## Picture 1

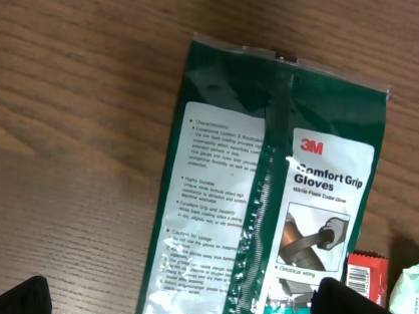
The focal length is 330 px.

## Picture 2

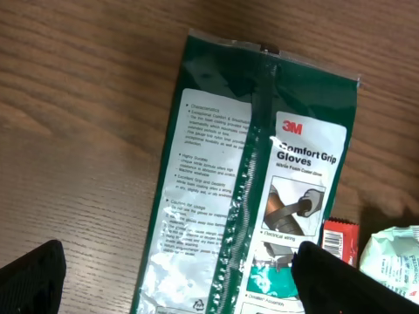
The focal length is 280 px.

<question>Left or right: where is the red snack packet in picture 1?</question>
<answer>right</answer>
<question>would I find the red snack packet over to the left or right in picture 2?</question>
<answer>right</answer>
